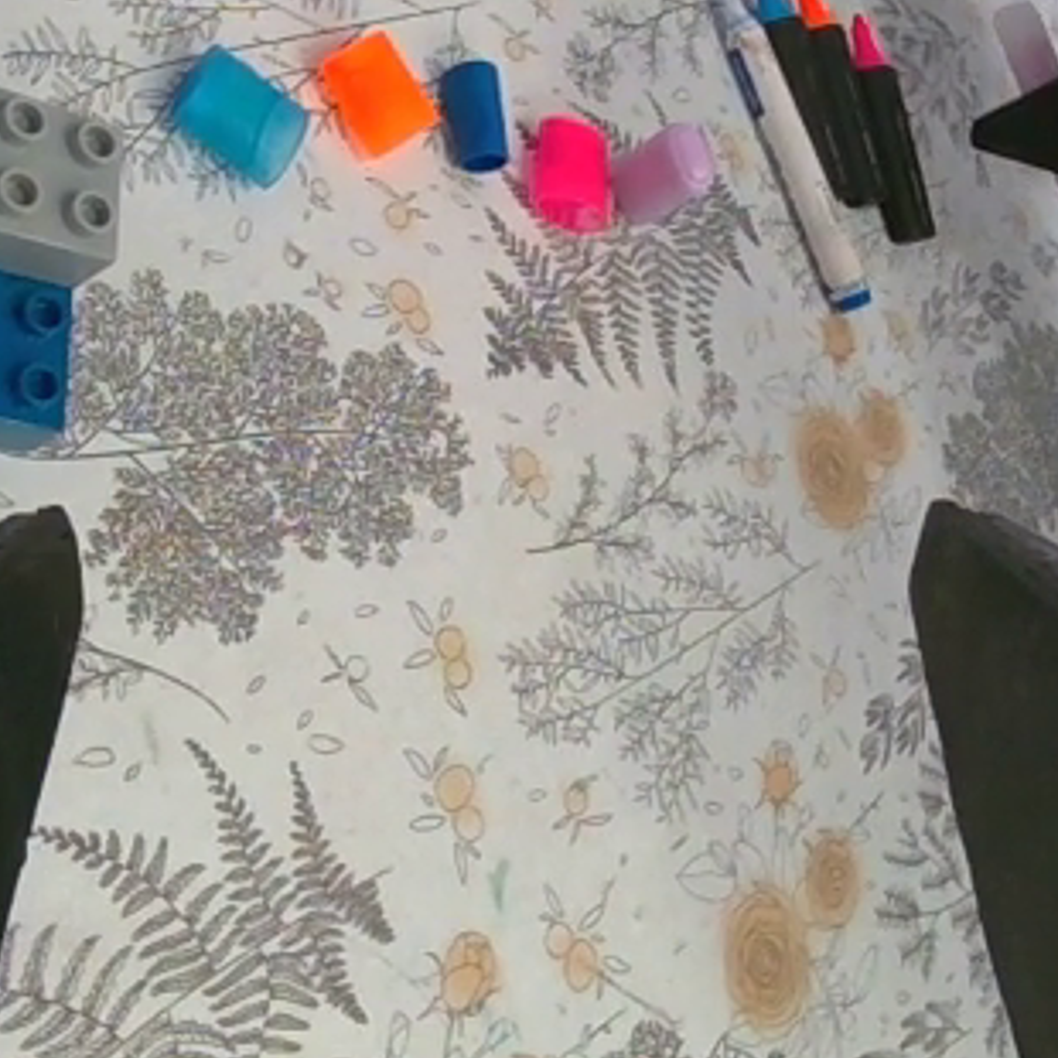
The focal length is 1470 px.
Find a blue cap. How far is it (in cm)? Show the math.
Pixel: (240, 114)
Opposite edges: (185, 77), (292, 157)
Apparent size = √((292 − 185)² + (157 − 77)²) = 134 px
Physical size ≈ 3.3 cm
Distance from the camera = focal length × physical size / apparent size = 1470 × 3.3 / 134 = 36.2 cm
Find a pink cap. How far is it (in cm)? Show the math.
Pixel: (571, 141)
Opposite edges: (571, 117), (571, 230)
Apparent size = 230 − 117 = 113 px
Physical size ≈ 3.5 cm
Distance from the camera = focal length × physical size / apparent size = 1470 × 3.5 / 113 = 45.5 cm
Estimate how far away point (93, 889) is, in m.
0.303
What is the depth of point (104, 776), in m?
0.312
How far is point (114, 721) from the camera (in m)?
0.317
